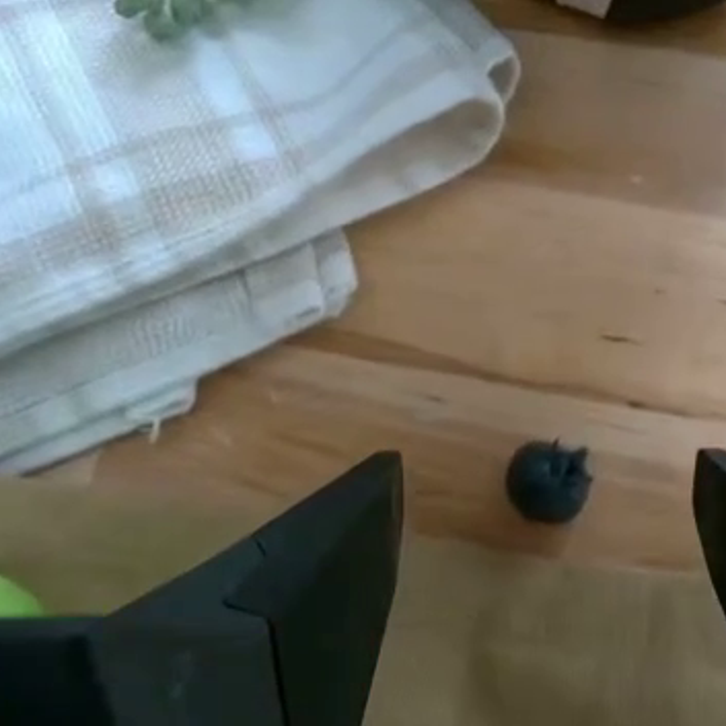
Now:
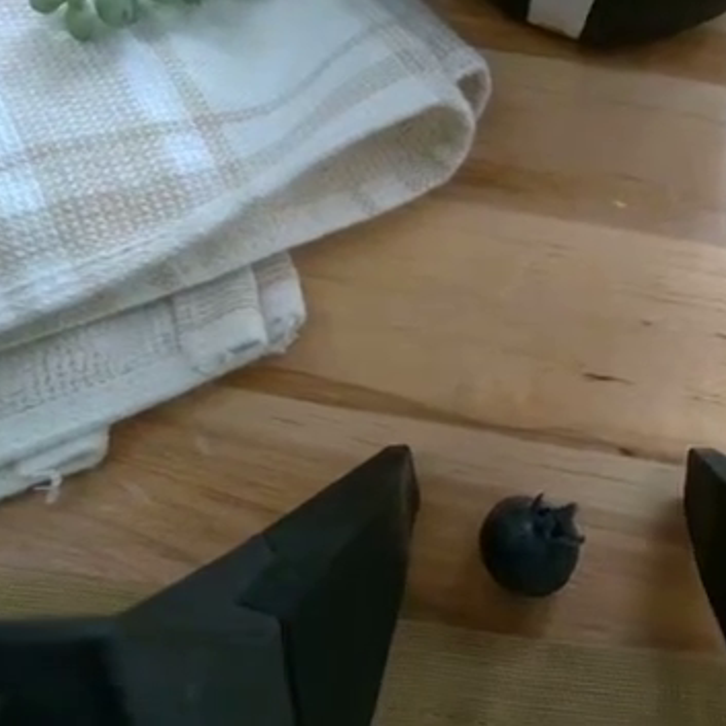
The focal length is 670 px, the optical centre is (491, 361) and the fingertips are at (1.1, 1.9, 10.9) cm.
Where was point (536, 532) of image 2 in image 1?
[553, 472]
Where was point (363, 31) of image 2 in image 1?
[401, 26]
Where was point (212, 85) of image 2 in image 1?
[272, 79]
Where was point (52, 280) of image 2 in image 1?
[149, 257]
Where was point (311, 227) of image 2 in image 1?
[360, 207]
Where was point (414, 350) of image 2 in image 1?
[452, 314]
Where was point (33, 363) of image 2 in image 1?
[134, 325]
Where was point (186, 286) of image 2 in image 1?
[255, 260]
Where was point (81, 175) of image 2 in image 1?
[167, 165]
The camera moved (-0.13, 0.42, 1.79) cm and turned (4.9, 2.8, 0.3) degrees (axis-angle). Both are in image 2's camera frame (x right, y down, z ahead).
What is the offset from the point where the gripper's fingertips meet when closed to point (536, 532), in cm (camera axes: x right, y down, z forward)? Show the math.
Match in image 1: (553, 472)
Lens distortion: small, but there's too little parallax to triangulate reliably
Depth ≈ 10.1 cm
Right of the camera = (x - centre x) · depth / focal length = (536 - 491) · 10.1 / 670 = 0.7 cm
Down from the camera = (y - centre y) · depth / focal length = (532 - 361) · 10.1 / 670 = 2.6 cm
From the fingertips = (right, down, depth) - fingertips = (0.7, 2.6, 10.1) - (1.1, 1.9, 10.9) = (-0.4, 0.7, -0.8) cm
If I closed now, would that point be between the fingertips? yes
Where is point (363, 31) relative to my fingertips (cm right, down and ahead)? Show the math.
Match in image 1: (401, 26)
Lens distortion: small
Without the rotation = (401, 26) rotated by (-4.9, -2.8, -0.3) degrees = (370, 93)
Parallax in y = 93 - 31 = 62 px
Pixels from centre = 93 - 361 = -268 px
Depth = (focal length · move down - pixels from centre · move ahead) / parallax = (670 · 0.42 - (-268) · 1.79) / 62 = (281.4 - (-479.72)) / 62 = 761.12 / 62 = 12.3 cm
Right of the camera = (x - centre x) · depth / focal length = (363 - 491) · 12.3 / 670 = -2.3 cm
Down from the camera = (y - centre y) · depth / focal length = (31 - 361) · 12.3 / 670 = -6.1 cm
From the fingertips = (right, down, depth) - fingertips = (-2.3, -6.1, 12.3) - (1.1, 1.9, 10.9) = (-3.4, -8.0, 1.4) cm
If I closed now, would that point be between the fingertips? no
